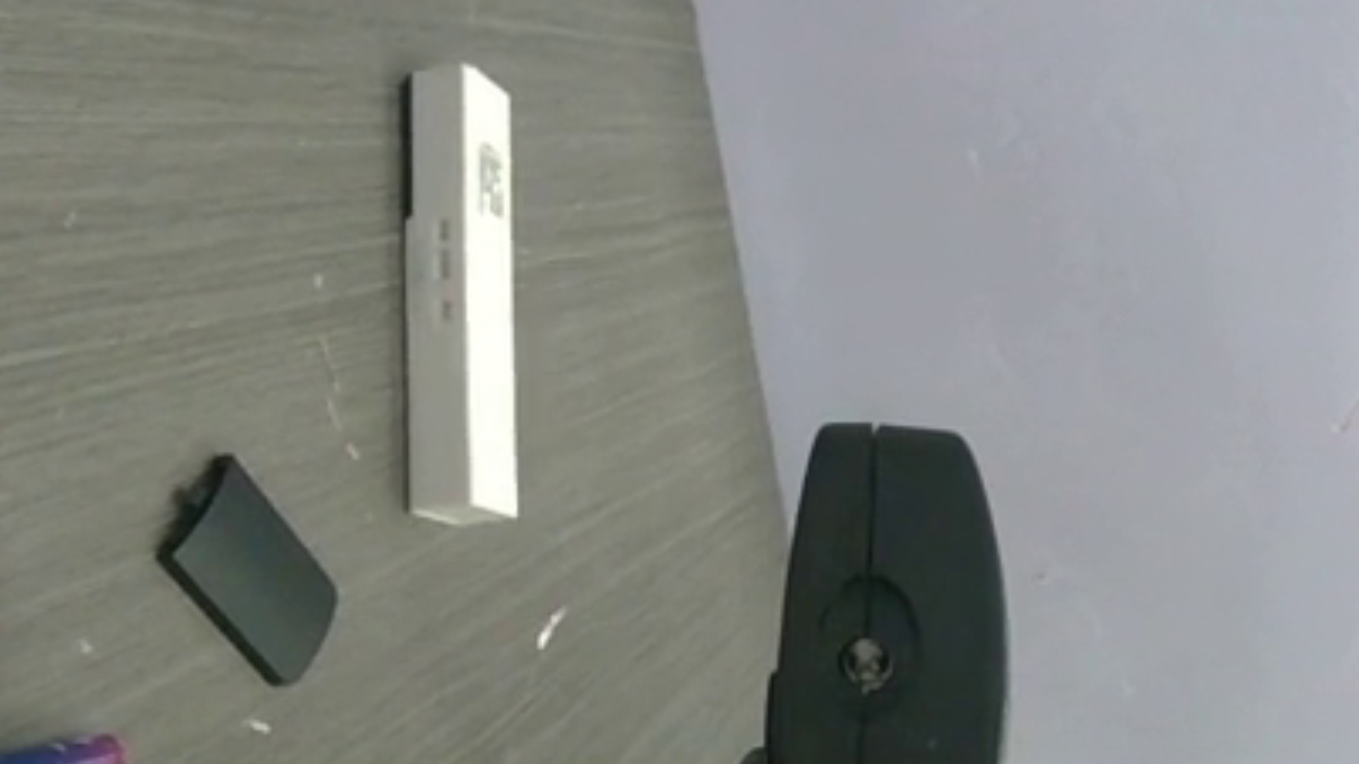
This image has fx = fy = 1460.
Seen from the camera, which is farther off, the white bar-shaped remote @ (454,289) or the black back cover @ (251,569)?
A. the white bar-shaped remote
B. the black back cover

A. the white bar-shaped remote

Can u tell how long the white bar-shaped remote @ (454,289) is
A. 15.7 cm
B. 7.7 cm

A. 15.7 cm

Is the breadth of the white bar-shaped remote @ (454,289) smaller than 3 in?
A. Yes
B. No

A. Yes

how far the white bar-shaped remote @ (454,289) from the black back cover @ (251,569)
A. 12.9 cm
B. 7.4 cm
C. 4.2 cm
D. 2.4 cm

A. 12.9 cm

